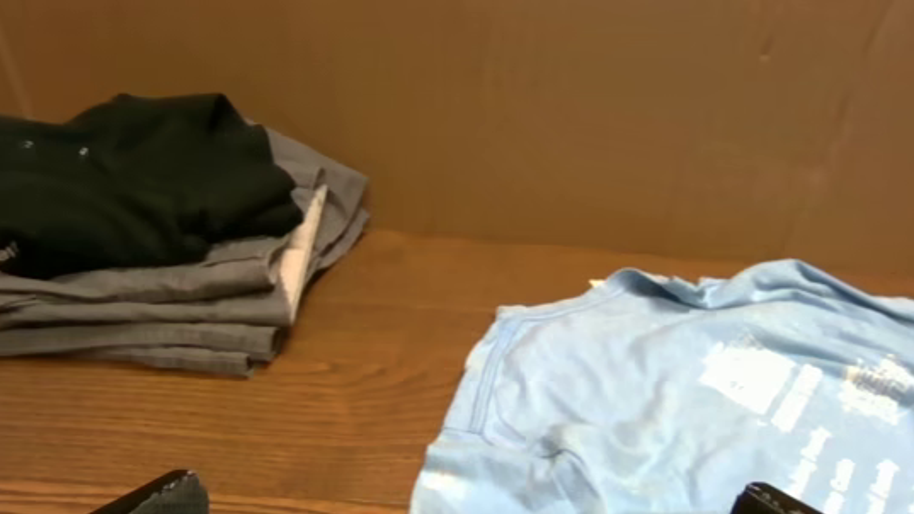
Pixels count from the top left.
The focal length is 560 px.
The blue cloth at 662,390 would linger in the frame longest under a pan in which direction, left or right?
right

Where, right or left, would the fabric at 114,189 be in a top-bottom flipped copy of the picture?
left

